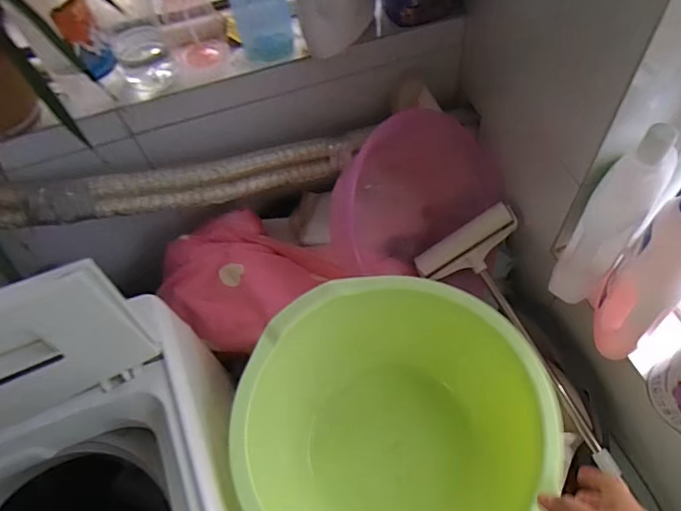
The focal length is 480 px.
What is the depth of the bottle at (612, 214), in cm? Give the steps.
Edges: (674, 128), (555, 296)
True size ≈ 28.9 cm
Apparent size = √((674 - 555)² + (296 - 128)²) = 206 px
Depth = focal length × true size / apparent size = 480 × 28.9 / 206 = 67.3 cm
